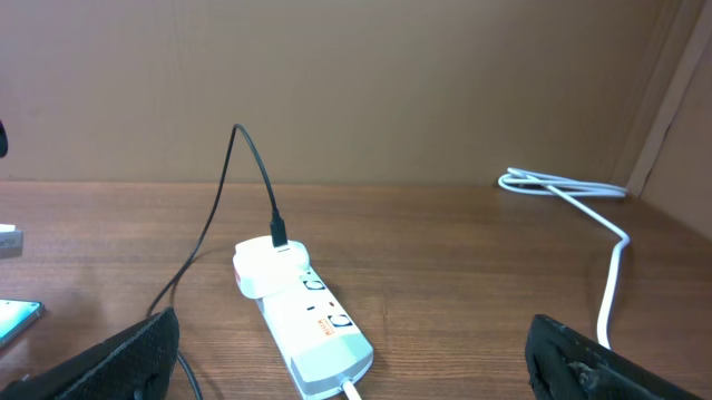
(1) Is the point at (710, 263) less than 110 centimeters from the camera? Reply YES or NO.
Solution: YES.
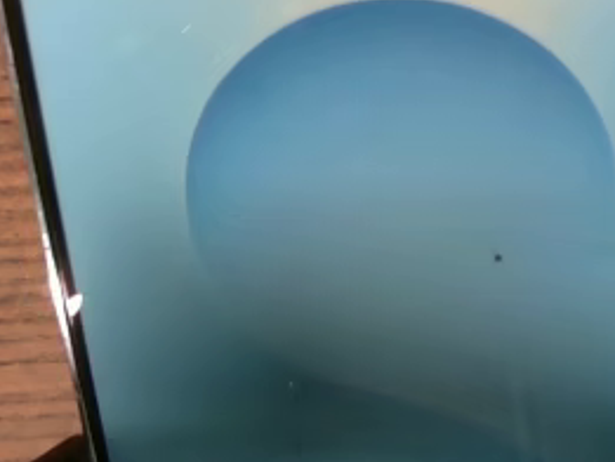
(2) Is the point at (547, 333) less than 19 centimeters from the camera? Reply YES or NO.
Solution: YES.
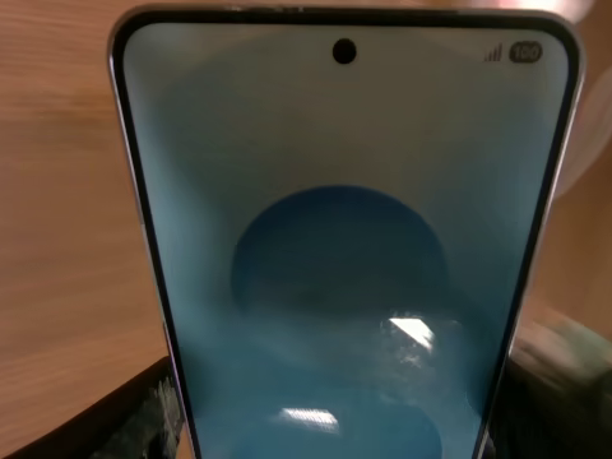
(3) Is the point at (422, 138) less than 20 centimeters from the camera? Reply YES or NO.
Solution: YES.
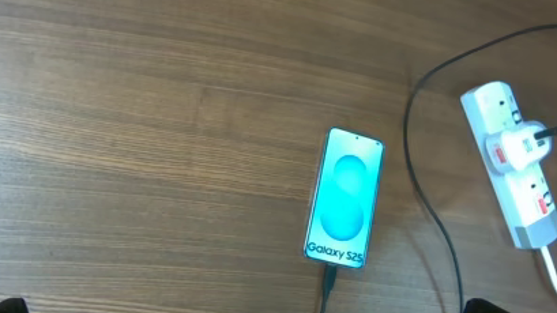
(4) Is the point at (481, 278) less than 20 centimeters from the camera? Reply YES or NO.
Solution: NO.
